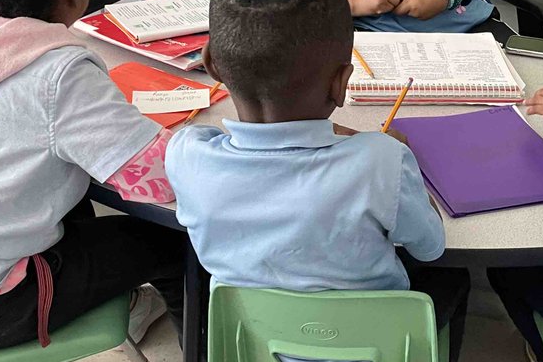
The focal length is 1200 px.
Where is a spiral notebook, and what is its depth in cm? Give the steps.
Position in the image: (432, 69)
Opposite edges: (353, 65), (521, 78)
Size in the image = √((521 − 353)² + (78 − 65)²) = 169 px
Actual size ≈ 26.7 cm
Depth = focal length × actual size ÷ size in the image = 1200 × 26.7 ÷ 169 = 189.6 cm
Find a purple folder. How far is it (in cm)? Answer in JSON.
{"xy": [484, 160], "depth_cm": 167.2}
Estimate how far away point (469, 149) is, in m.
1.69
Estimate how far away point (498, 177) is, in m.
1.64
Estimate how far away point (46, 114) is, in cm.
159.5
